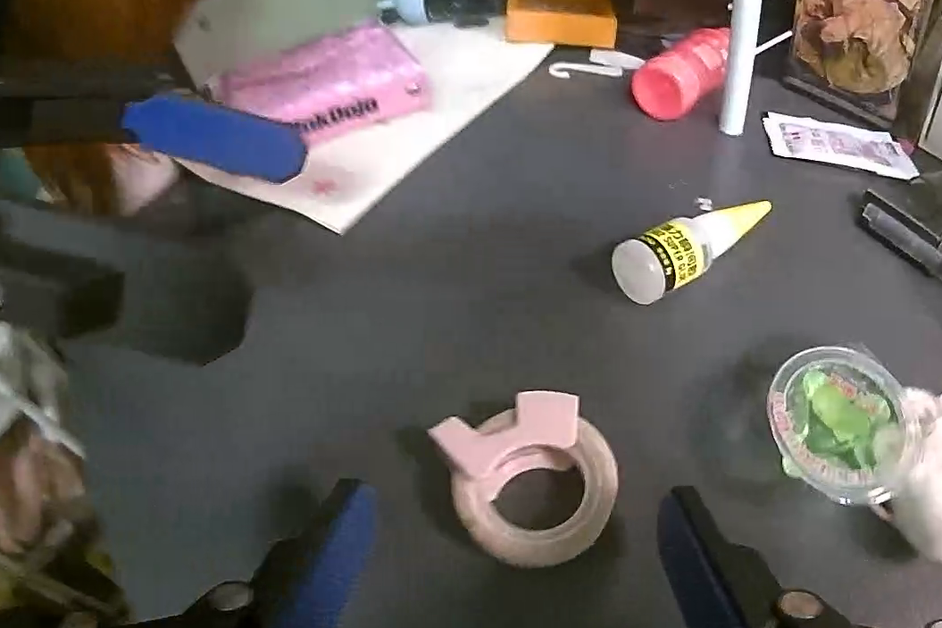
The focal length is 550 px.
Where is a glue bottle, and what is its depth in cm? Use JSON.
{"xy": [681, 253], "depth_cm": 17.2}
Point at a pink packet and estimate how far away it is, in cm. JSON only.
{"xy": [324, 87], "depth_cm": 24.9}
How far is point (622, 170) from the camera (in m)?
0.232
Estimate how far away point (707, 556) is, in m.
0.087
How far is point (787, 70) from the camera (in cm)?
27.5
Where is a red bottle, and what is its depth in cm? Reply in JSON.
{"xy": [681, 74], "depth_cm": 23.4}
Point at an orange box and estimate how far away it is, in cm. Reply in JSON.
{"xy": [561, 13], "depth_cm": 29.7}
